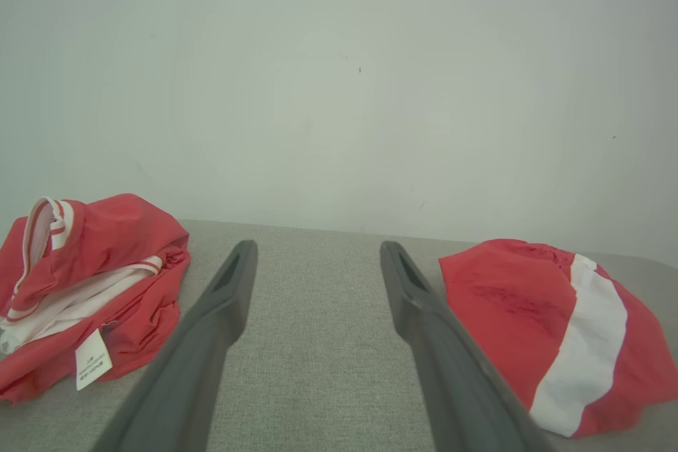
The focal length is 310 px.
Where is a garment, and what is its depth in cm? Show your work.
Position in the image: (567, 334)
Endpoints: (499, 239), (635, 423)
Size in the image = √((635 - 499)² + (423 - 239)²) = 229 px
Actual size ≈ 19.6 cm
Distance from the camera = focal length × actual size / size in the image = 310 × 19.6 / 229 = 26.5 cm
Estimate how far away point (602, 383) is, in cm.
21.4
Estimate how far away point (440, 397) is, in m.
0.06
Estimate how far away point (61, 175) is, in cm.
60.0
